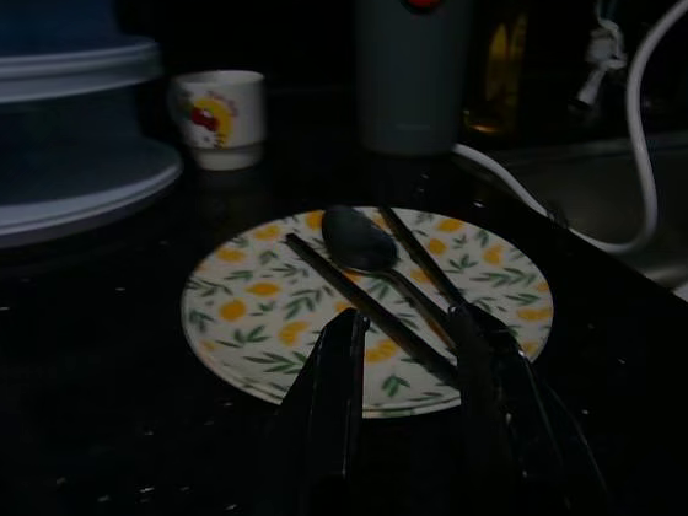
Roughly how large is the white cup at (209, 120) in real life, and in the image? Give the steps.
Physical span ~ 8.0 cm
Endpoints: (176, 121), (264, 119)
Apparent span = sqrt((264 - 176)**2 + (121 - 119)**2) = 88 px
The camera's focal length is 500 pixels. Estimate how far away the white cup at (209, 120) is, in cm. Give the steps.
Depth = focal length * physical span / apparent span = 500 * 8.0 / 88 = 45.5 cm
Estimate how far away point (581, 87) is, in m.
0.66
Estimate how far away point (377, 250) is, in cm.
29.5
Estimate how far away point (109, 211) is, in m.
0.36
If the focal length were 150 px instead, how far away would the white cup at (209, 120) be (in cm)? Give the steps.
Depth = focal length * physical span / apparent span = 150 * 8.0 / 88 = 13.6 cm
